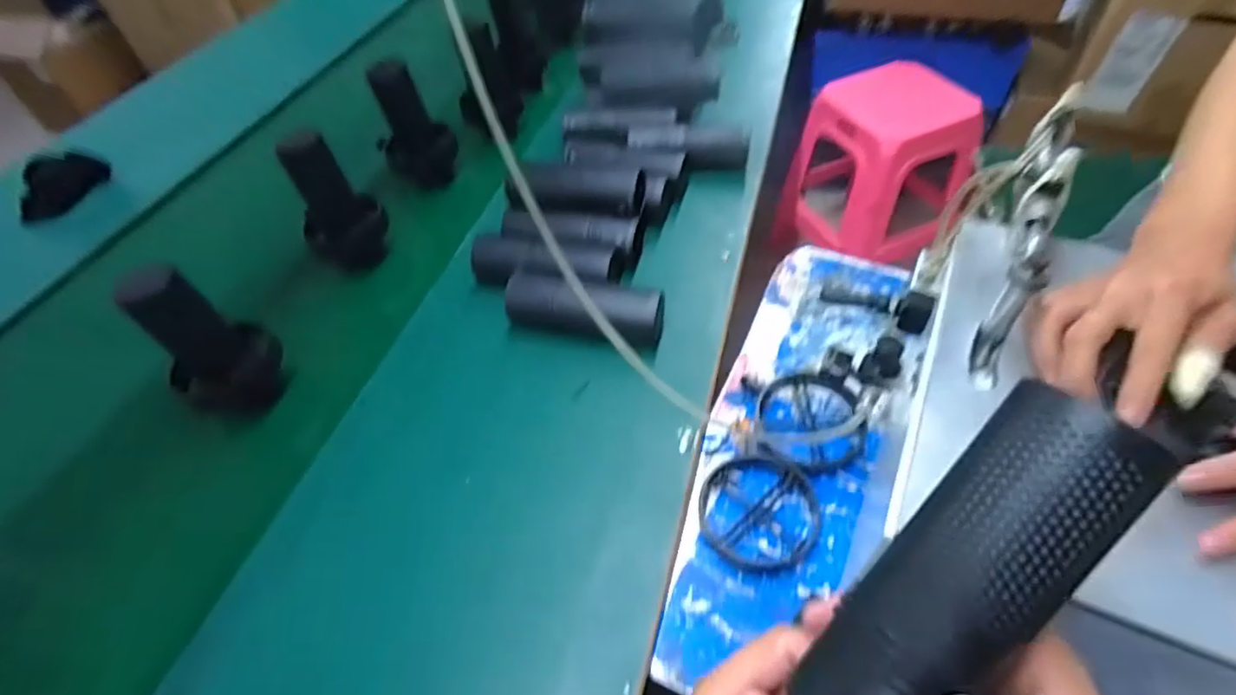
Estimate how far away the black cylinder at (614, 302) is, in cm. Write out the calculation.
Opposite edges: (503, 299), (663, 321)
Real size ≈ 16.9 cm
Size in the image = √((663 - 503)² + (321 - 299)²) = 162 px
Focal length ≈ 580 px
Depth = focal length × real size / size in the image = 580 × 16.9 / 162 = 60.5 cm
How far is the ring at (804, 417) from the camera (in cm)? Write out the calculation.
Opposite edges: (757, 423), (867, 423)
Real size ≈ 10.4 cm
Size in the image = 867 - 757 = 110 px
Depth = focal length × real size / size in the image = 580 × 10.4 / 110 = 54.8 cm
